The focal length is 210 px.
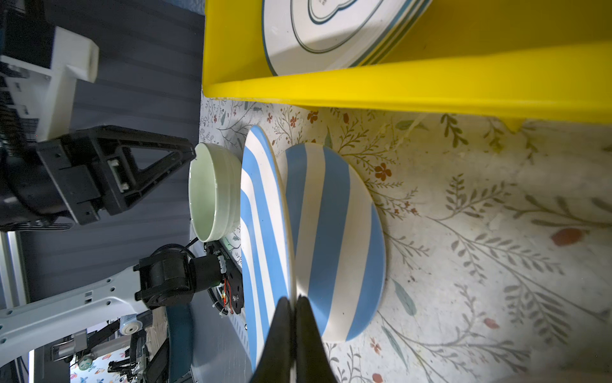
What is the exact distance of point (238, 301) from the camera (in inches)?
15.77

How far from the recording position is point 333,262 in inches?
8.56

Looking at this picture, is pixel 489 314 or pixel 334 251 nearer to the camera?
pixel 489 314

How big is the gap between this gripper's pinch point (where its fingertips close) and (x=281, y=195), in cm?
4.9

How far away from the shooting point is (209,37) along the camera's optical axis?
22.8 cm

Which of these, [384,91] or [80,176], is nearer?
[384,91]

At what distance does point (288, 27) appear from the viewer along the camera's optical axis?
22.7 cm

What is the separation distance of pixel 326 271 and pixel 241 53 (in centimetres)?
24.7

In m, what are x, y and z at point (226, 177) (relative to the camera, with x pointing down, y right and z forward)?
(-0.012, -0.101, 0.313)

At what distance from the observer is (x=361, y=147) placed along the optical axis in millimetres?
195

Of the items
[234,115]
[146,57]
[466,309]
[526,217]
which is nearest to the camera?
[526,217]

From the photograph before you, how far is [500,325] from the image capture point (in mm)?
125

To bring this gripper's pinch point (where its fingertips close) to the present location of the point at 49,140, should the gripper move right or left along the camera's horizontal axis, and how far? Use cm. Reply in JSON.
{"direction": "left", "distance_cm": 17.7}

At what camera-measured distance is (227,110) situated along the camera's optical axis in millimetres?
439

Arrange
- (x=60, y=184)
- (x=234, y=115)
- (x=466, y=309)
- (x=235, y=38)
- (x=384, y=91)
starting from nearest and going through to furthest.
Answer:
(x=384, y=91), (x=466, y=309), (x=60, y=184), (x=235, y=38), (x=234, y=115)

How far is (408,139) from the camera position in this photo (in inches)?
6.40

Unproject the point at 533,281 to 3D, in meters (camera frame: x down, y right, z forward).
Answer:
(0.047, 0.127, 0.114)

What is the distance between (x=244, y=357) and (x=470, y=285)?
1.338 ft

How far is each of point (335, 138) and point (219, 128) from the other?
1.105 ft

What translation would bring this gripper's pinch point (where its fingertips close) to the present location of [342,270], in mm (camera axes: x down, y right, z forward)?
(26, 47, 115)

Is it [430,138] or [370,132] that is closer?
[430,138]

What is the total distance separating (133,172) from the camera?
0.662 feet

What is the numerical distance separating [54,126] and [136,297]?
284mm

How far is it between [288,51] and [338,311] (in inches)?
9.95

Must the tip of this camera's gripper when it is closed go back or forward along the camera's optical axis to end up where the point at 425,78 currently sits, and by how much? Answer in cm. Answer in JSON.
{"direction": "back", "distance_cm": 3.0}

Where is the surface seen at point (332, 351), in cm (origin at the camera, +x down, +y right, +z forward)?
(4.6, 1.1, 6.4)

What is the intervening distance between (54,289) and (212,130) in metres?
0.563
